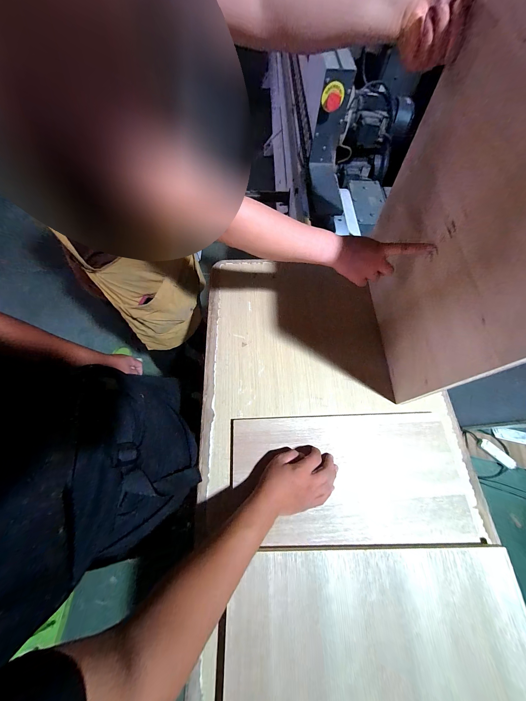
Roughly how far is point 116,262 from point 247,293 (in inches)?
12.69

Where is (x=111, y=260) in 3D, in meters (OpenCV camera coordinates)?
(-0.344, -0.205, 0.523)

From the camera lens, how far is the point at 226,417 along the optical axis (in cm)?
52.0

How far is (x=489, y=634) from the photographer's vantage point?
0.37 meters

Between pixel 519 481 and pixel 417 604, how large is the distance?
1.51 m

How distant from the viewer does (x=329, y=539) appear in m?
0.43

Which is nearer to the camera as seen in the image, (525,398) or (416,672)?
(416,672)

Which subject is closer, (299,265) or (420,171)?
(420,171)

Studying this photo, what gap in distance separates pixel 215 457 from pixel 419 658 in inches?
17.55

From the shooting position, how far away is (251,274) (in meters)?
0.70

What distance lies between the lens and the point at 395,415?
0.52 meters

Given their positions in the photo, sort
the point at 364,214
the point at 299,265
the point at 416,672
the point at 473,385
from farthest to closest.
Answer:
the point at 473,385
the point at 364,214
the point at 299,265
the point at 416,672

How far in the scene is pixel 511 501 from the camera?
4.133ft

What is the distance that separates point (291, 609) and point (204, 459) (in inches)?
10.92

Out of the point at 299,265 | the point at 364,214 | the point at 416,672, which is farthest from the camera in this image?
the point at 364,214

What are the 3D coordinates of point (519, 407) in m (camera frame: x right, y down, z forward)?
(1.125, 0.250, 1.005)

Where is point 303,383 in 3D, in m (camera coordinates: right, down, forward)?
(0.099, 0.080, 0.558)

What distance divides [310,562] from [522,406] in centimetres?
120.6

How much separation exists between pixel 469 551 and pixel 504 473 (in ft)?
4.62

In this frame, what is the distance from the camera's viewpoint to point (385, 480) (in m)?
0.47

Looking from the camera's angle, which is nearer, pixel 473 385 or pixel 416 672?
pixel 416 672

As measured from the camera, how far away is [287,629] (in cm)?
36.1

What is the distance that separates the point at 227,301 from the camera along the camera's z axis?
0.65 meters
